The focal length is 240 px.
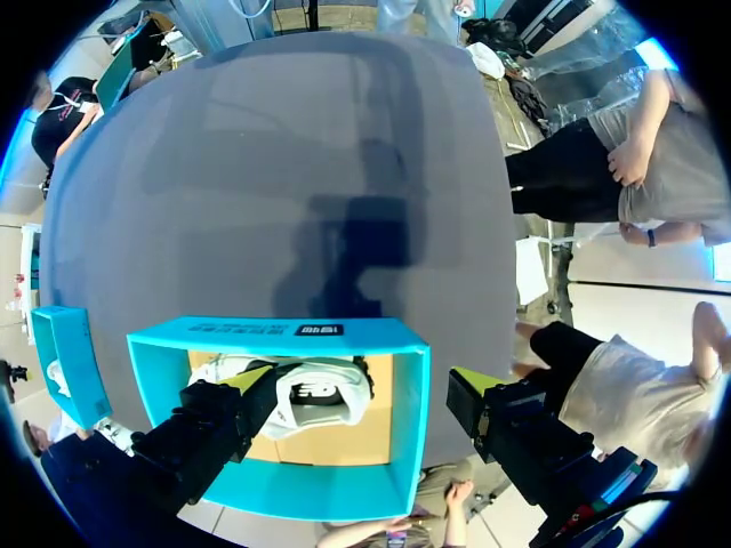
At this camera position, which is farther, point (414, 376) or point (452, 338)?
point (452, 338)

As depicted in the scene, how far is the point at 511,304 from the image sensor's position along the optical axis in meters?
0.382

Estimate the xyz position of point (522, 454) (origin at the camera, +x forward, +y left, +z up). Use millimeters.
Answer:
(43, -44, -49)

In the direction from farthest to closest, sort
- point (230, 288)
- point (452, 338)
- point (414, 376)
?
point (452, 338) > point (230, 288) > point (414, 376)

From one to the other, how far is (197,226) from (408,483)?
0.512 meters

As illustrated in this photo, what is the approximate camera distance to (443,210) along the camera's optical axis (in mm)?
365

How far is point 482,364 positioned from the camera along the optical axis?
0.380 meters

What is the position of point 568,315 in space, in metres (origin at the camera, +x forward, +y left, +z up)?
(1.274, -1.484, -0.265)

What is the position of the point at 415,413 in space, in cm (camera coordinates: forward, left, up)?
(24.0, -5.8, -15.3)

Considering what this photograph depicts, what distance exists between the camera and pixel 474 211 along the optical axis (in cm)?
37.0

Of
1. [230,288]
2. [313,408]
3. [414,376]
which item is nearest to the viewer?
[414,376]

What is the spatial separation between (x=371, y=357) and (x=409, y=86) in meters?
0.502

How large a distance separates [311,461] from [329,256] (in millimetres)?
378

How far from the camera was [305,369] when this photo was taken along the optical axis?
0.907ft

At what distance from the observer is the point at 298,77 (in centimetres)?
33.3

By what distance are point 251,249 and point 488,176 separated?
42.5 cm

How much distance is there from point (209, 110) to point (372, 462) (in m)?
0.760

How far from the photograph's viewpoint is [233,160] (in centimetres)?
33.1

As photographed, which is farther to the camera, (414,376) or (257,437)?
(257,437)

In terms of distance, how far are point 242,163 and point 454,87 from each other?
44.5 cm

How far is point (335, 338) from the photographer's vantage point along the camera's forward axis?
24.7 cm

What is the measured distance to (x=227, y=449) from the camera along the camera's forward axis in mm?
54

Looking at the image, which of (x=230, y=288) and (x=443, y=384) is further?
(x=443, y=384)
